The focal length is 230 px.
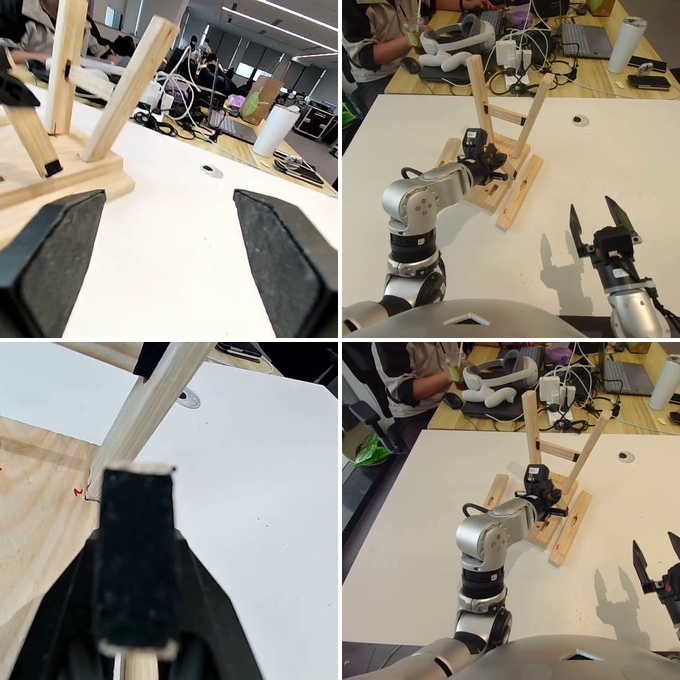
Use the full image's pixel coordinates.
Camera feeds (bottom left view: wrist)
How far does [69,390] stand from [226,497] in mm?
238

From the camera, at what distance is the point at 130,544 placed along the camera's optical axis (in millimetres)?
62

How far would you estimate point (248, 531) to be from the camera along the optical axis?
297 millimetres

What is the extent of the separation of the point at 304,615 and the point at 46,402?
14.44 inches

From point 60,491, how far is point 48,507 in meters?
0.02

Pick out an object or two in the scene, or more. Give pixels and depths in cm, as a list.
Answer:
- short black-padded wooden bar (134,555): 6.1 cm

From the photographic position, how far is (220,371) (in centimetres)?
53.2

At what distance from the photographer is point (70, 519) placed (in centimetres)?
17.3

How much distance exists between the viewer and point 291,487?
1.307ft

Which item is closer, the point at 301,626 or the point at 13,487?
the point at 13,487

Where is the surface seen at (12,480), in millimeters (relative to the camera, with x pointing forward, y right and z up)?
(166, -119, 23)

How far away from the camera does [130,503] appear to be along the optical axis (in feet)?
0.22

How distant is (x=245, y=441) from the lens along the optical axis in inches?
16.25

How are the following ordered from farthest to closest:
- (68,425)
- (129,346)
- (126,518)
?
(68,425)
(129,346)
(126,518)

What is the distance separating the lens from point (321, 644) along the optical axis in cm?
25.6

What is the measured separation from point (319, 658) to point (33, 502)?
301mm

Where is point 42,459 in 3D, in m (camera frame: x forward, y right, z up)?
(0.189, -0.106, 0.043)

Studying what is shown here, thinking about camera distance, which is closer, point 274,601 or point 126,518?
point 126,518
